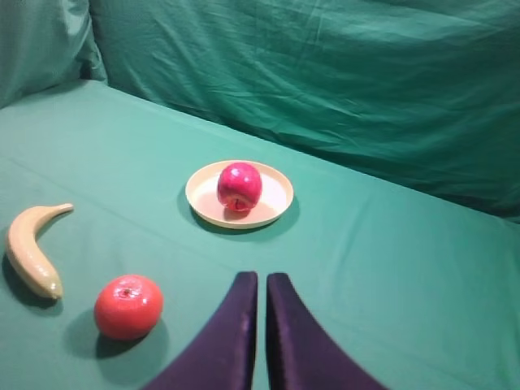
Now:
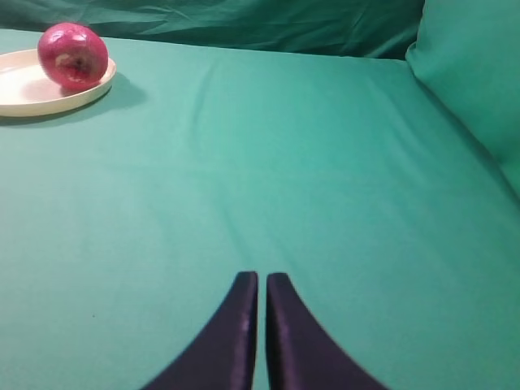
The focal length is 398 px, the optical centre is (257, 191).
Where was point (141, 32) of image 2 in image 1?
[317, 147]
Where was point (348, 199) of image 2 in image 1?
out of view
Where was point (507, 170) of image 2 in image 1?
out of view
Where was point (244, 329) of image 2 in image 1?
on the gripper
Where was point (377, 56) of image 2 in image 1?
out of view
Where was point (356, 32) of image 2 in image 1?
[512, 194]
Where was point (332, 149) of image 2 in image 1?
[453, 330]
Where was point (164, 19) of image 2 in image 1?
[338, 142]
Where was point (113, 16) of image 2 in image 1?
[298, 131]
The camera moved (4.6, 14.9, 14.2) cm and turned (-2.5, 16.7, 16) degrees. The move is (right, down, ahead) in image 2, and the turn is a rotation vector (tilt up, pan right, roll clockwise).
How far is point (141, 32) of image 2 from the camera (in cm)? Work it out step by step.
Match in image 1: (317, 147)
Lens distortion: small
Without the rotation = (317, 147) rotated by (2.5, -16.7, -16) degrees = (185, 131)
Disparity in y = 131 − 32 = 99 px
Pixels from centre = 131 − 191 = -60 px
Depth = (focal length × move down − pixels from centre × move ahead) / disparity = (398 × 14.9 − (-60) × 14.2) / 99 = (5930.2 − (-852)) / 99 = 6782.2 / 99 = 68.5 cm
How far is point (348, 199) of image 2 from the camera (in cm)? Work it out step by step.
Match in image 1: out of view, so can't triangulate
Depth ≈ 37.3 cm
